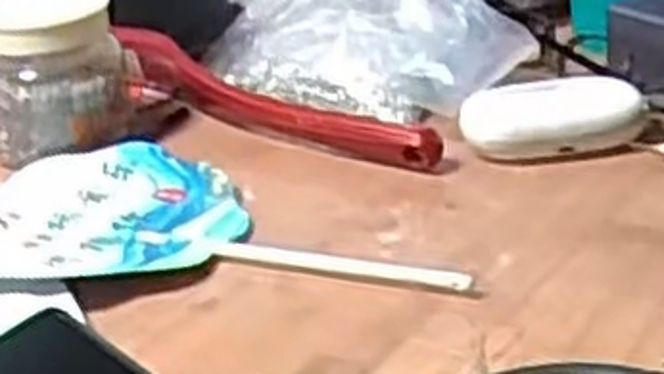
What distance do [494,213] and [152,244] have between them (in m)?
0.162

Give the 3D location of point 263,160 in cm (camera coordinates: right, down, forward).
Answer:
(-3.8, -1.5, 74.0)

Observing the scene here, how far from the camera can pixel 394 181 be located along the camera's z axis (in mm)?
669

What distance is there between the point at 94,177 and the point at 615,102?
0.885ft

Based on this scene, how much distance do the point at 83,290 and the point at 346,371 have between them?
12.7cm

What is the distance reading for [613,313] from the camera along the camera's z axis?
532 millimetres

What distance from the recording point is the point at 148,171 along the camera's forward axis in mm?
685

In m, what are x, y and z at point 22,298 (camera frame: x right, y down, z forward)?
(-0.134, 0.048, 0.572)

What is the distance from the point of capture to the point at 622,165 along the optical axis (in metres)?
0.661

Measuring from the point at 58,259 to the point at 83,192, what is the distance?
7.8 cm

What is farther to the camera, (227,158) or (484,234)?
(227,158)

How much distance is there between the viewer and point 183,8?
86.8 centimetres

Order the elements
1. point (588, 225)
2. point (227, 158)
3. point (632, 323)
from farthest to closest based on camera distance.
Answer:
point (227, 158) → point (588, 225) → point (632, 323)

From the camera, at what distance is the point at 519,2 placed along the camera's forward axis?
88.6 cm

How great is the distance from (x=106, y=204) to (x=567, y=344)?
0.869 ft

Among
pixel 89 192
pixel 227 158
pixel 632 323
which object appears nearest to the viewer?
pixel 632 323

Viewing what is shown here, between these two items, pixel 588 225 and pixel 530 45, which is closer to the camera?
pixel 588 225

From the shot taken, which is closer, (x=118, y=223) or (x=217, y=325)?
(x=217, y=325)

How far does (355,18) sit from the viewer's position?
775 mm

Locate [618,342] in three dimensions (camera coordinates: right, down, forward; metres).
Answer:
(0.110, 0.059, 0.512)

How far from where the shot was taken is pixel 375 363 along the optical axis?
0.515 m

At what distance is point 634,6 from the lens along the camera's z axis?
2.467 feet

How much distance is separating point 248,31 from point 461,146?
19.8 cm
